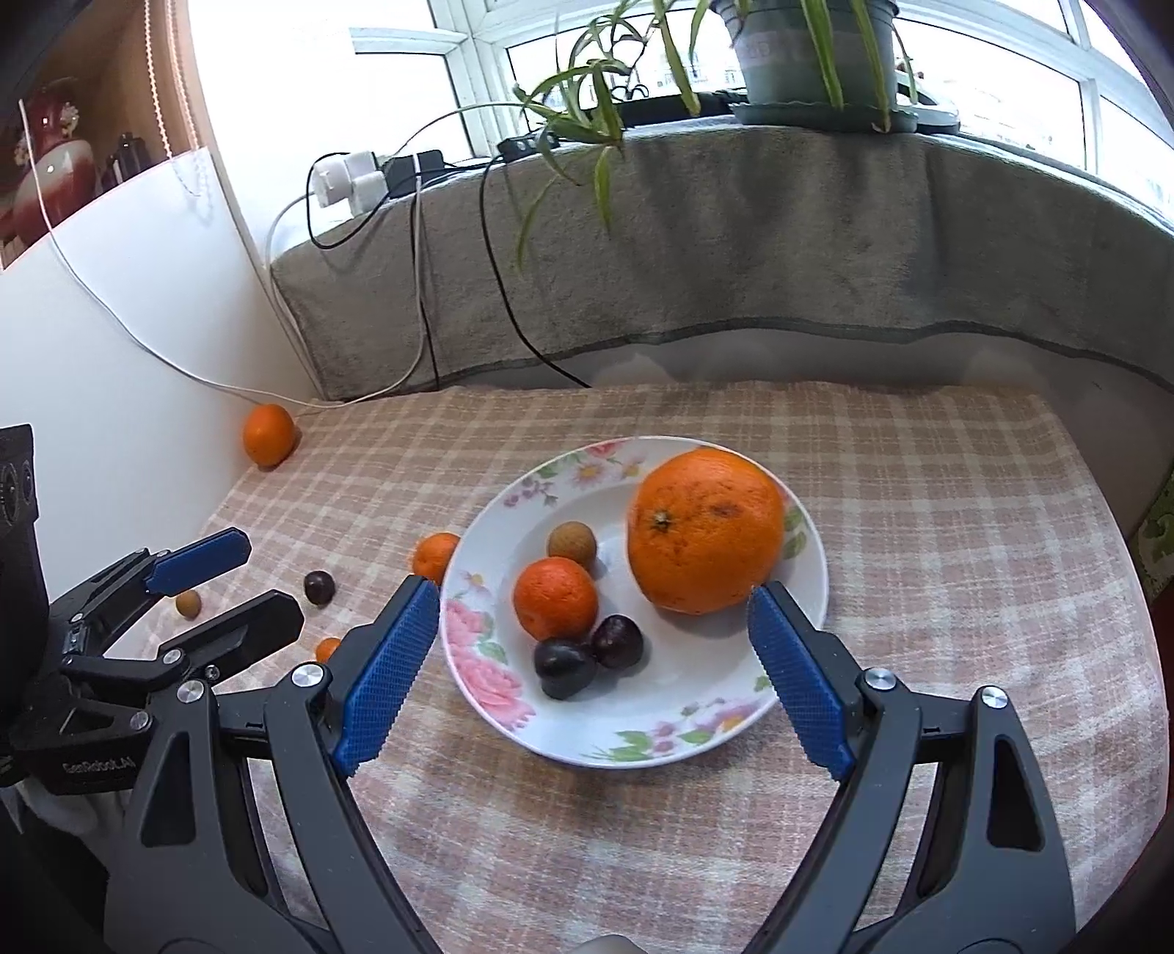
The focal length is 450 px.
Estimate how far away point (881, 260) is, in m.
0.229
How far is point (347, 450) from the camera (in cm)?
39.8
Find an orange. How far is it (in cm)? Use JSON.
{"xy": [706, 514], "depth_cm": 16.7}
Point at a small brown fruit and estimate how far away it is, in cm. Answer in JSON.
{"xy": [572, 541], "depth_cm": 22.1}
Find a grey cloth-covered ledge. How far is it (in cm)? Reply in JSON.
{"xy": [735, 227], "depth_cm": 27.5}
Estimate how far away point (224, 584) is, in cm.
28.7
